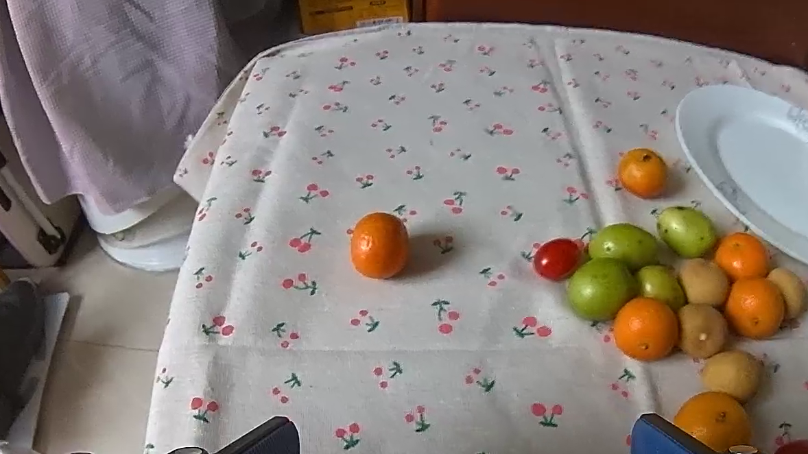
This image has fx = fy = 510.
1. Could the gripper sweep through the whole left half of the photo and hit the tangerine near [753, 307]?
no
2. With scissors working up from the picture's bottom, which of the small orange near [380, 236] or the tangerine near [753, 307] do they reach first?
the tangerine
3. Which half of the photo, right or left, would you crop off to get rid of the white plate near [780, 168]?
right
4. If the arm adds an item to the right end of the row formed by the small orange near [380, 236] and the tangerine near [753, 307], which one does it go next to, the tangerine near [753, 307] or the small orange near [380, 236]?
the tangerine
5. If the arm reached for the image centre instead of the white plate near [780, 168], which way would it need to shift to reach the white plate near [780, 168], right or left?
right
